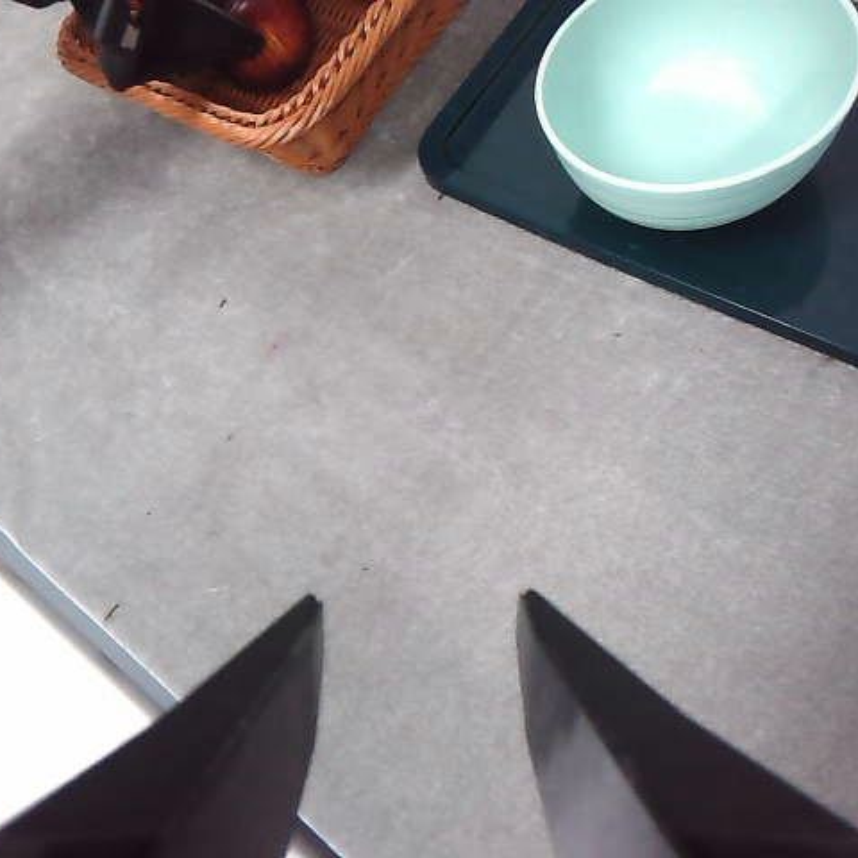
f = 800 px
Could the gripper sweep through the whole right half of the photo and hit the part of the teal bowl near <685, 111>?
Yes.
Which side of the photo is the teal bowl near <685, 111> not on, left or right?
Left.
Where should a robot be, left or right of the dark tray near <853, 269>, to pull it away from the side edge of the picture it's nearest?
Left.
